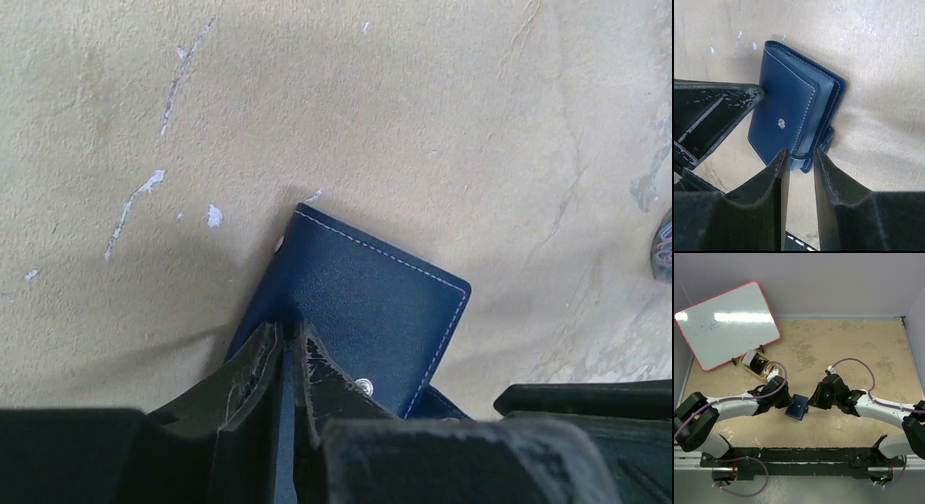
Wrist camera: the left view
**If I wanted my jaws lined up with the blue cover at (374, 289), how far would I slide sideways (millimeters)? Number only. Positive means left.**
-30

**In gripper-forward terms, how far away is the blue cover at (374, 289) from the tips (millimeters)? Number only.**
17

